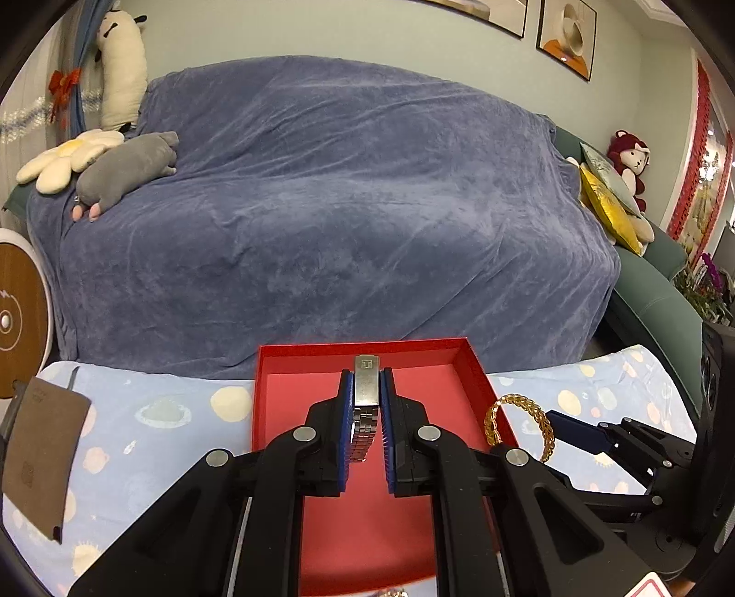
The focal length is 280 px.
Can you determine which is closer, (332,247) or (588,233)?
(332,247)

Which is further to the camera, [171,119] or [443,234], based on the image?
[171,119]

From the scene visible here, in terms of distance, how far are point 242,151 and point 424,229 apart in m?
0.708

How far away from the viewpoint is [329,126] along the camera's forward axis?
2.741 ft

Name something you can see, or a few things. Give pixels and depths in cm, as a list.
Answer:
- silver watch (366,404): 10.3 cm

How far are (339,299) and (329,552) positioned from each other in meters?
0.584

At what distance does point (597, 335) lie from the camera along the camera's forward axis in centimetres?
109.1

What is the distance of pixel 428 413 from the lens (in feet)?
0.981

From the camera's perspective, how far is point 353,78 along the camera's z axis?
866 millimetres

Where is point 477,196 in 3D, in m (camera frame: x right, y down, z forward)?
(0.378, -0.394, 0.893)

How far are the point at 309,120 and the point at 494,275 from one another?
31.51 inches

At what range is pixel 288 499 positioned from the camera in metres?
0.050

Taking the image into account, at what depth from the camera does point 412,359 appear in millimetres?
333

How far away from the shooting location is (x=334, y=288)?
693 mm

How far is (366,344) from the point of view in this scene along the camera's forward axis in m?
0.303

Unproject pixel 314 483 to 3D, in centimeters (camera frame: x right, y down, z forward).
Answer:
(-1.4, 4.5, 6.3)

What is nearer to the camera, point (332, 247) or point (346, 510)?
point (346, 510)

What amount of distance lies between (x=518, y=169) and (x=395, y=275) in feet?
2.757
